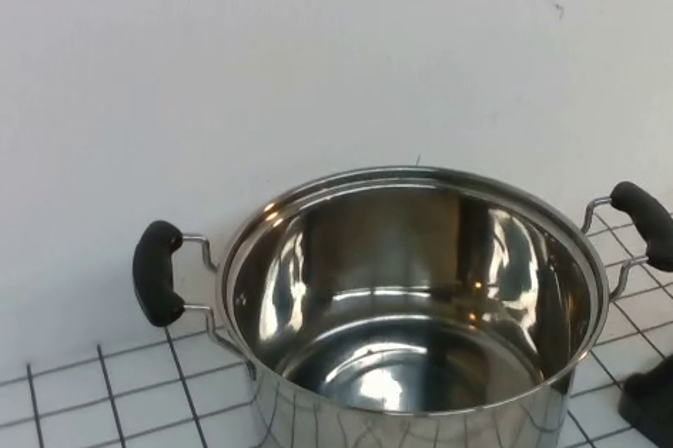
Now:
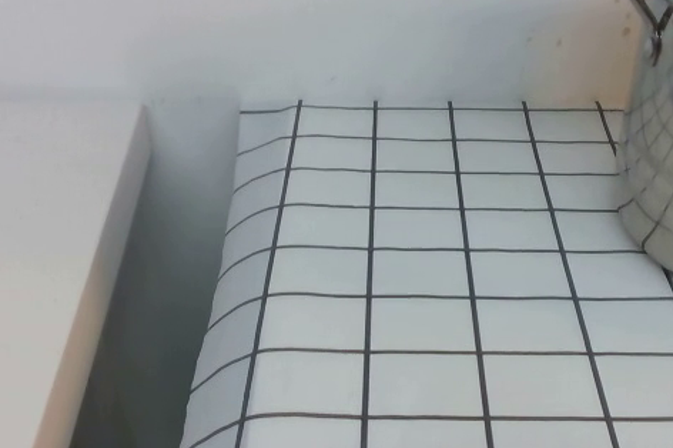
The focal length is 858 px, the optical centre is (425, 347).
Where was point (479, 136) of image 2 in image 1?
[134, 386]
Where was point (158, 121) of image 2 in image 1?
out of view
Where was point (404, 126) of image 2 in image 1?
[61, 392]
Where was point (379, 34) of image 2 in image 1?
[13, 321]
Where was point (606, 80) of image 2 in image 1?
hidden
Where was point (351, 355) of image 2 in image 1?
out of view
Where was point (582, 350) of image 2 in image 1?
out of view
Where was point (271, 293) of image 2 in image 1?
out of view
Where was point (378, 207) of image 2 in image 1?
out of view
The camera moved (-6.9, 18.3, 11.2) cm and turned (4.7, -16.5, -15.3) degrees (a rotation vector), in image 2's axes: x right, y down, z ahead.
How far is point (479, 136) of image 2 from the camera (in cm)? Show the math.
Same point in image 1: (134, 386)
Lens distortion: small
Corrected for the turn = (134, 386) rotated by (-4.7, 16.5, 15.3) degrees = (379, 410)
Parallax in y = 410 − 136 = 274 px
Pixels from centre = 410 − 347 = 63 px
Depth = (focal length × move down − pixels from centre × move ahead) / parallax = (858 × 18.3 − 63 × 11.2) / 274 = (15701.4 − 705.6) / 274 = 14995.8 / 274 = 54.7 cm
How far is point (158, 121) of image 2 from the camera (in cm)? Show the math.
Same point in image 1: out of view, so can't triangulate
Depth ≈ 58.9 cm
